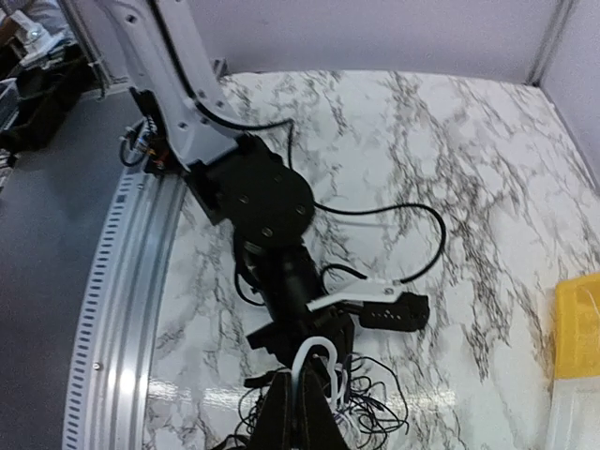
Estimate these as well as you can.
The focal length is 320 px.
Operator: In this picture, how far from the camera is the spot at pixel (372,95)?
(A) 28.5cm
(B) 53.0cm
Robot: B
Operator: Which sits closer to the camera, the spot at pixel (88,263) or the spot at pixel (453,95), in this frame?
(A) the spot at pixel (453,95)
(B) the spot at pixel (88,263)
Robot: B
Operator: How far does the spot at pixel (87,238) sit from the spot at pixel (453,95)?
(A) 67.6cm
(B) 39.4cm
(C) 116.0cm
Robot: A
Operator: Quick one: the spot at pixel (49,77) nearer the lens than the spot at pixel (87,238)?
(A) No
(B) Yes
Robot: A
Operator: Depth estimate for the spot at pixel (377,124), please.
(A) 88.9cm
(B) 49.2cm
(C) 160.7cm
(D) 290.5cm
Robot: B
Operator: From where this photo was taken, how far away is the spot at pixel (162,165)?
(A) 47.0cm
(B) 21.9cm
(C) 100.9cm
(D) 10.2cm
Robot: A
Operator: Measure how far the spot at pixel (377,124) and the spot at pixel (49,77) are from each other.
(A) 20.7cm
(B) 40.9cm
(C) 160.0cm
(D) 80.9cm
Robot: D
